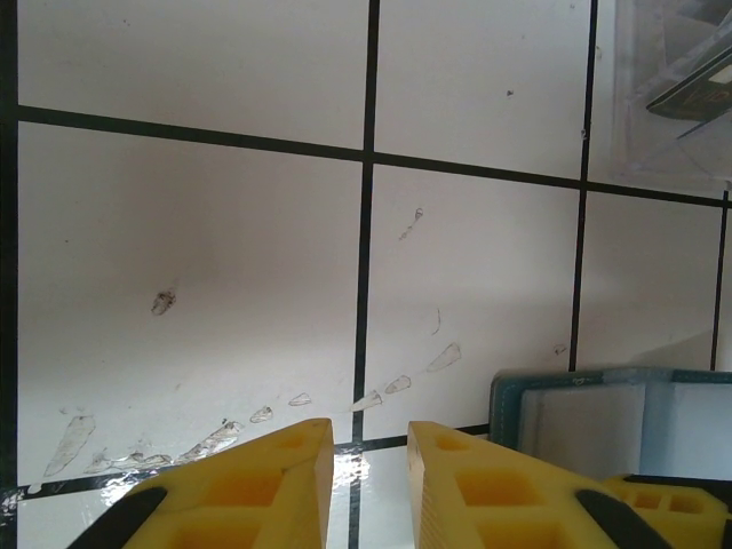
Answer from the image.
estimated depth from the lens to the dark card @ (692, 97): 7.5 inches.
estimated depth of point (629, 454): 7.8 inches.
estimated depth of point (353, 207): 6.0 inches.
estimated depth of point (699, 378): 8.5 inches.
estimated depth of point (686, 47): 7.4 inches.
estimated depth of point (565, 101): 7.3 inches.
